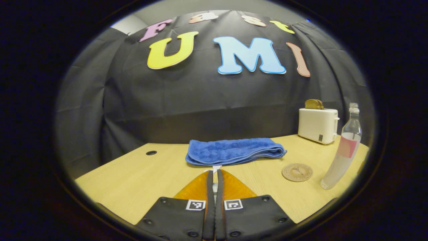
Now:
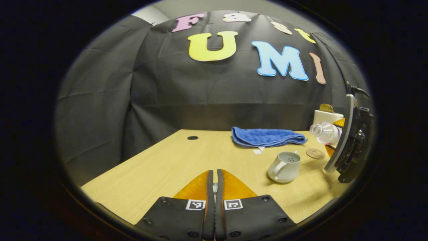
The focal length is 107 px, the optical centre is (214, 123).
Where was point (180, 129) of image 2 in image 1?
[147, 143]
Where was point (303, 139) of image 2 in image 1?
[280, 151]
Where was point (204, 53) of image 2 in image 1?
[160, 59]
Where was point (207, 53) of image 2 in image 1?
[164, 59]
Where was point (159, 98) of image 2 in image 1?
[125, 112]
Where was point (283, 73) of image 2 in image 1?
[252, 68]
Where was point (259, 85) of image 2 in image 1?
[222, 86]
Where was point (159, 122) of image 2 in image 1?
[128, 136]
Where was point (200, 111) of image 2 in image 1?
[160, 123]
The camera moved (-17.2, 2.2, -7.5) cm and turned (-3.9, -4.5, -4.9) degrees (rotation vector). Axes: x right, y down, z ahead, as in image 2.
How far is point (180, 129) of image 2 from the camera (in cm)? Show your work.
Match in image 1: (147, 143)
Lens distortion: too large to triangulate
Depth by eye ≈ 72.2 cm
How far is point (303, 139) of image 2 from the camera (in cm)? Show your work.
Match in image 1: (280, 151)
Lens distortion: too large to triangulate
Depth by eye ≈ 36.3 cm
